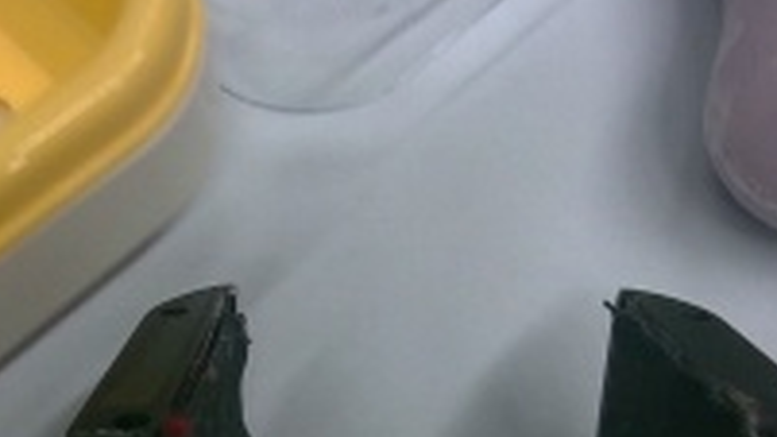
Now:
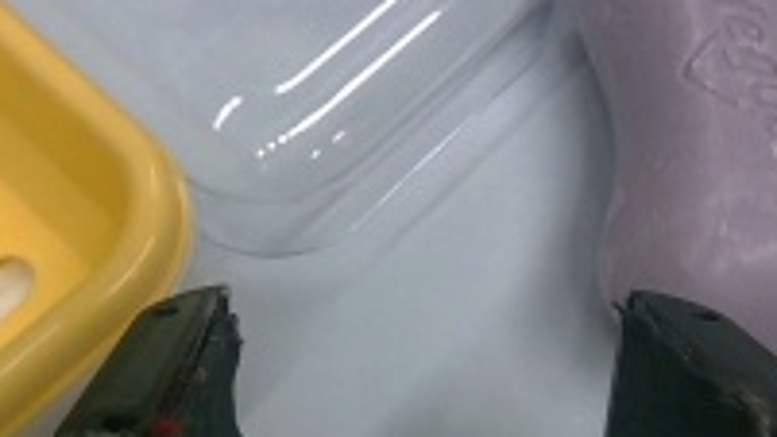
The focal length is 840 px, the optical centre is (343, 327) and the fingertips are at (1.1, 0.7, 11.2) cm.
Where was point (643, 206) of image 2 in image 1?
[770, 33]
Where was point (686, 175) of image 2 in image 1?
out of view
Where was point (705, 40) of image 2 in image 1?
out of view
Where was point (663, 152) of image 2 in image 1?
out of view
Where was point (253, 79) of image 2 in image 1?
out of view
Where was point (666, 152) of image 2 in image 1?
out of view
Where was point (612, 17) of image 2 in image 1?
out of view
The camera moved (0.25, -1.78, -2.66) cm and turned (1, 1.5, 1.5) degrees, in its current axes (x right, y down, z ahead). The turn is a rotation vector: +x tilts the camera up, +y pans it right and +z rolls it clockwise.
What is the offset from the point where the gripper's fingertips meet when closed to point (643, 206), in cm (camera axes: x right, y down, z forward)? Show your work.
Match in image 1: (770, 33)
Lens distortion: small
Without the rotation = (770, 33) rotated by (-1, -1.5, -1.5) degrees = (733, 42)
Shift in y = 42 - 206 = -164 px
Pixels from centre = 42 - 327 = -285 px
Depth = (focal length * move down - pixels from centre * move ahead) / shift = (840 * (-1.78) - (-285) * (-2.66)) / (-164) = (-1495.2 - 758.1) / (-164) = -2253.3 / (-164) = 13.7 cm
Right of the camera = (x - centre x) * depth / focal length = (643 - 343) * 13.7 / 840 = 4.9 cm
Down from the camera = (y - centre y) * depth / focal length = (206 - 327) * 13.7 / 840 = -2.0 cm
From the fingertips = (right, down, depth) - fingertips = (4.9, -2.0, 13.7) - (1.1, 0.7, 11.2) = (3.8, -2.7, 2.5) cm
Between the fingers? no
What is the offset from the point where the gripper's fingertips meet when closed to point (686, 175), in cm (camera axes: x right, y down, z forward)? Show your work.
Match in image 1: out of view, so can't triangulate
Estimated depth ≈ 13.2 cm
Right of the camera = (x - centre x) * depth / focal length = (686 - 343) * 13.2 / 840 = 5.4 cm
Down from the camera = (y - centre y) * depth / focal length = (175 - 327) * 13.2 / 840 = -2.4 cm
From the fingertips = (right, down, depth) - fingertips = (5.4, -2.4, 13.2) - (1.1, 0.7, 11.2) = (4.3, -3.1, 2.0) cm
Between the fingers? no
